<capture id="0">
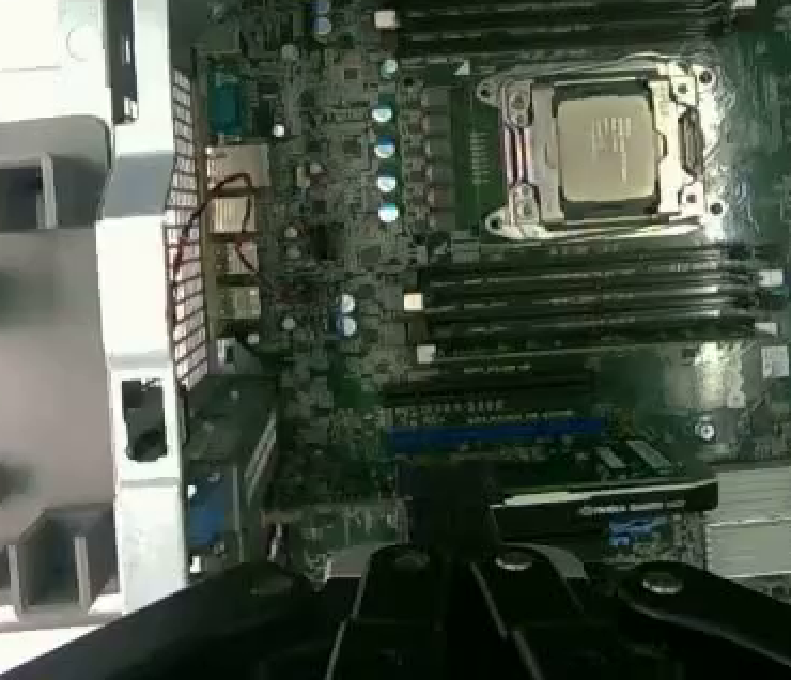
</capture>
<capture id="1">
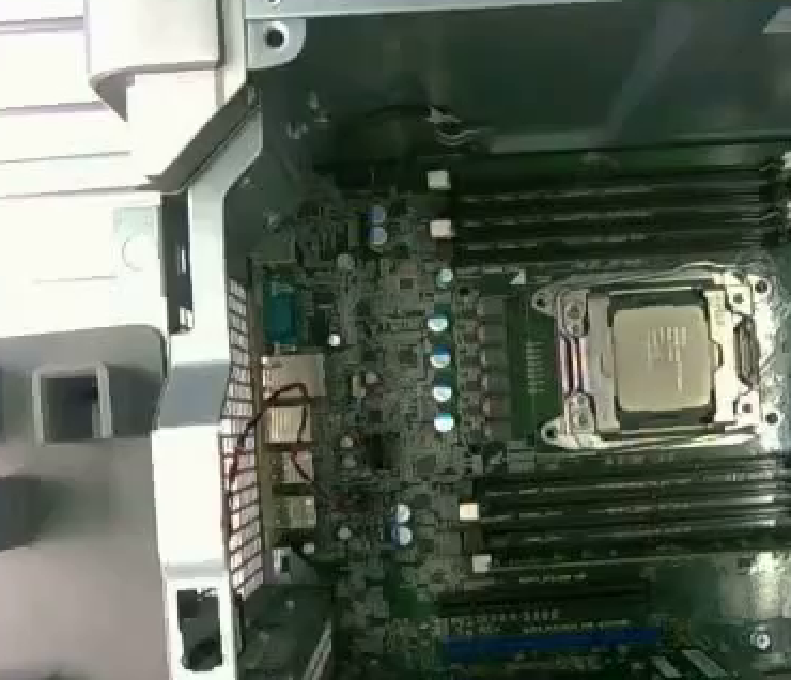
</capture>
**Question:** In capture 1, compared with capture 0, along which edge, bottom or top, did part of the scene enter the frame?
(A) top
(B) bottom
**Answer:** A

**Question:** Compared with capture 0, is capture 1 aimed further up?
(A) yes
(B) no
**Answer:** A

